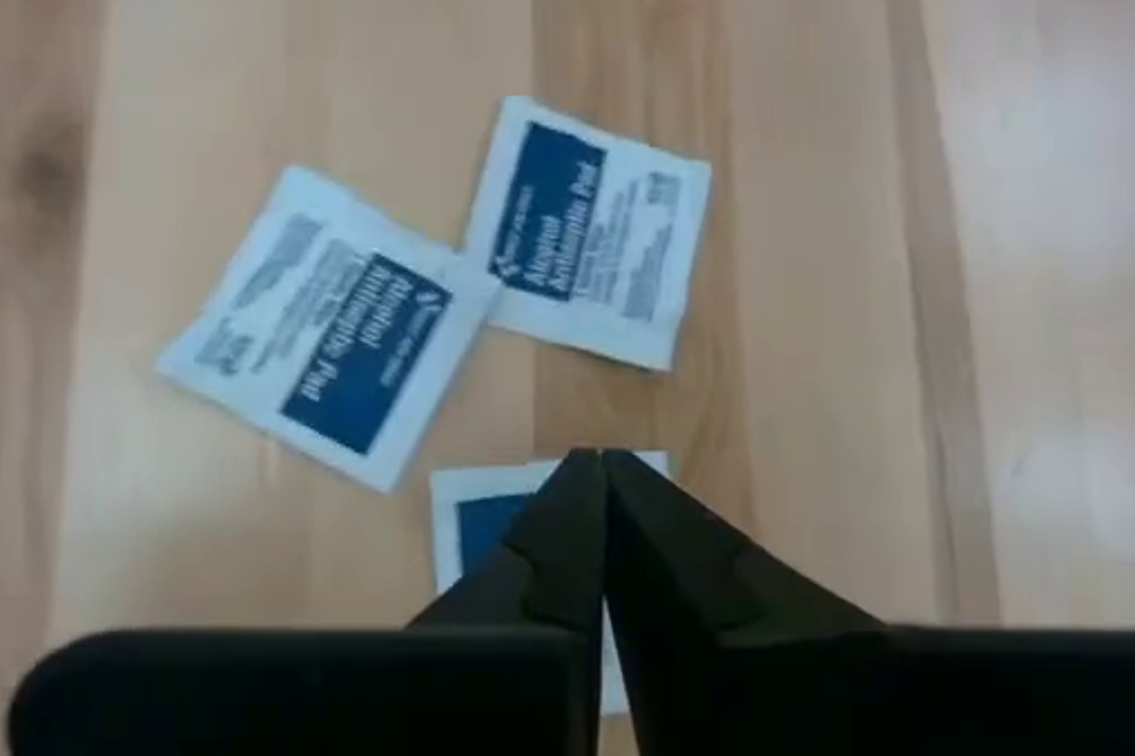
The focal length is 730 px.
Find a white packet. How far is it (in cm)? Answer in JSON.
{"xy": [322, 346], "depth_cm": 14.1}
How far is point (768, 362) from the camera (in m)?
0.158
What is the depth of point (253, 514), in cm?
13.5
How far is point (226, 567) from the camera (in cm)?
13.3
